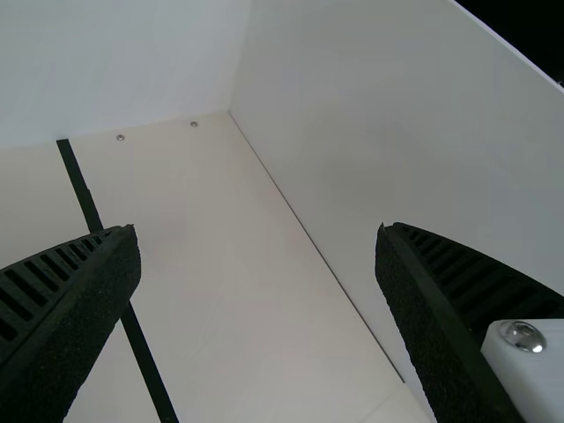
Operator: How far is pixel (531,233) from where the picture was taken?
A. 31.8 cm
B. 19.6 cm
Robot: A.
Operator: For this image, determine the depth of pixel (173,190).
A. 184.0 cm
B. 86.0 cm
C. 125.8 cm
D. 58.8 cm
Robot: D.
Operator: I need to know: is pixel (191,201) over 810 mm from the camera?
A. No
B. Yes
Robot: A.
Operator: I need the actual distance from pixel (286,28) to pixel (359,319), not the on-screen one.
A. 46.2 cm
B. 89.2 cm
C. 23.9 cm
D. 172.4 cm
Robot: A.
